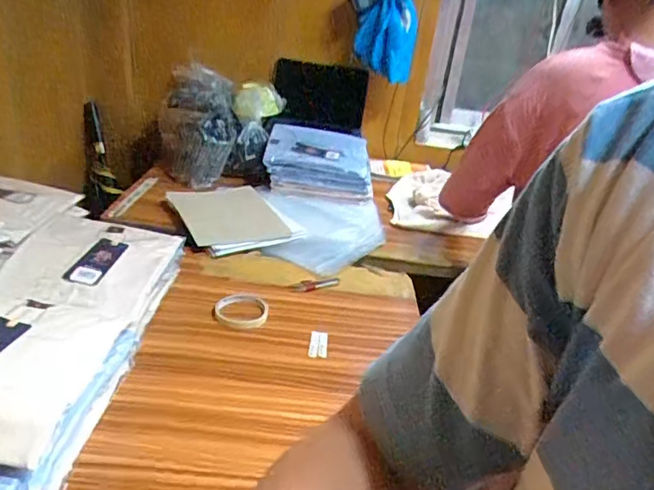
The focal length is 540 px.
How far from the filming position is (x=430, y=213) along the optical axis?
4.311ft

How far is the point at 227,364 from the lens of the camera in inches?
30.73

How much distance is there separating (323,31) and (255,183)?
40.6 centimetres

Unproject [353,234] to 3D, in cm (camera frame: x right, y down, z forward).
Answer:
(5.8, -2.2, 115.8)

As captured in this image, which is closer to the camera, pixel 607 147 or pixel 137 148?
pixel 607 147

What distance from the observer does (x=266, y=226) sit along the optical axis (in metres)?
1.530

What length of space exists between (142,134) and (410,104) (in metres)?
0.742

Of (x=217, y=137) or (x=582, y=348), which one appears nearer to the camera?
(x=582, y=348)

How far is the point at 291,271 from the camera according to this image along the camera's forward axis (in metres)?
1.007

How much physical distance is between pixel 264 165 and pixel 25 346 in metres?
0.822

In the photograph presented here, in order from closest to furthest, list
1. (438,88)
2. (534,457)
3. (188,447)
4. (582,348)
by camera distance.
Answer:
(582,348) → (534,457) → (188,447) → (438,88)

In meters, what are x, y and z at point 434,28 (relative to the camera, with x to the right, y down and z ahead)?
(0.292, -0.590, 1.471)

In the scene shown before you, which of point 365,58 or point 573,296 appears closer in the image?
point 573,296

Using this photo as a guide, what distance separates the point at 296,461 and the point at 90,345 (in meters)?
0.422

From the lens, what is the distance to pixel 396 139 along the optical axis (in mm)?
1610

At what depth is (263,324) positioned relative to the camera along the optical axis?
86.8 cm

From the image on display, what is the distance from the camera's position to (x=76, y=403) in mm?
570

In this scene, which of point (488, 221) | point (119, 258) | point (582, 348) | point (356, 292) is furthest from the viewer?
point (488, 221)

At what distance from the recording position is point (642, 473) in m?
0.207

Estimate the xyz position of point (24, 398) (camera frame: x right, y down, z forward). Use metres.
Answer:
(-0.305, 0.155, 0.545)

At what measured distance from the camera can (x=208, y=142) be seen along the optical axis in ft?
4.276

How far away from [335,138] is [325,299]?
1.961 ft

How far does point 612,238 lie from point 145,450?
1.880ft
